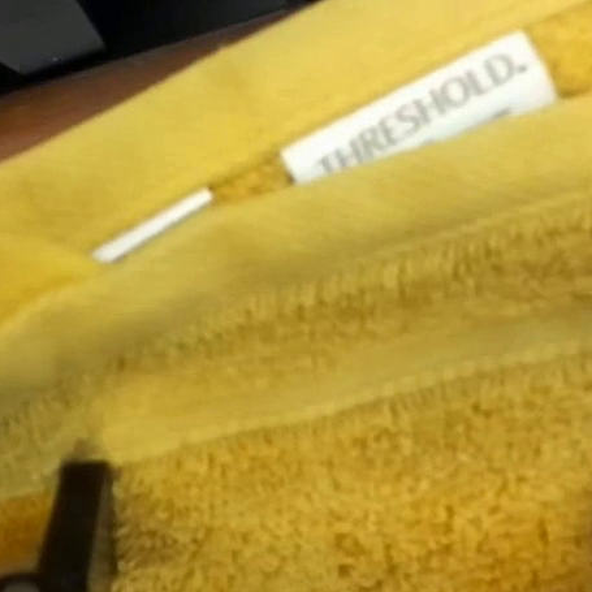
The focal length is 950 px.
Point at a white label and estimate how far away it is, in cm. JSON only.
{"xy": [487, 87], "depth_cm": 14.8}
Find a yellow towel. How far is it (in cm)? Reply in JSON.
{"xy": [371, 370], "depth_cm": 15.5}
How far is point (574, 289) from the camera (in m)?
0.151
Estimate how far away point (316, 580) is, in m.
0.160
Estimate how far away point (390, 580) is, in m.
0.160
